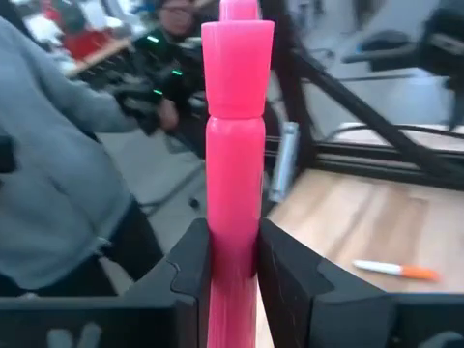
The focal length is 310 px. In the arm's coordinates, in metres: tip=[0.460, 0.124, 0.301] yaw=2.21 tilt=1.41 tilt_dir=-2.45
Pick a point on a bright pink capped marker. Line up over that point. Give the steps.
Bright pink capped marker: at (234, 145)
Where the gripper would land: (232, 228)
Gap right in the image: about 0.008 m
Gap up in the image: about -0.007 m (measured in the arm's xy plane; from this camera angle, the point appears above the landing spot)
Image right, in the arm's axes = (cos(yaw), sin(yaw)) = (cos(2.21), sin(2.21)) = (-0.597, 0.803)
Image up, in the arm's axes = (-sin(yaw), cos(yaw)) = (-0.803, -0.597)
Move = gap right * image right + gap up * image up = 0.008 * (-0.597, 0.803) + (-0.007) * (-0.803, -0.597) = (0.001, 0.011) m
Goal = tip + move = (0.460, 0.124) + (0.001, 0.011) = (0.461, 0.135) m
Distance to move = sqrt(0.001^2 + 0.011^2) = 0.011 m
Lined up before moving (within 0.02 m)? 0.011 < 0.02, so yes
